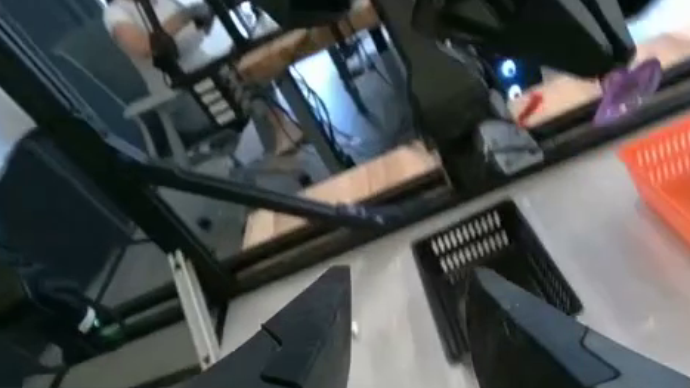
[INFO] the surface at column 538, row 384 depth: 70 mm
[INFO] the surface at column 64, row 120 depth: 503 mm
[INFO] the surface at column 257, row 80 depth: 1797 mm
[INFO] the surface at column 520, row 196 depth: 546 mm
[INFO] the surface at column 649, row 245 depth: 419 mm
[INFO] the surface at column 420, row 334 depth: 470 mm
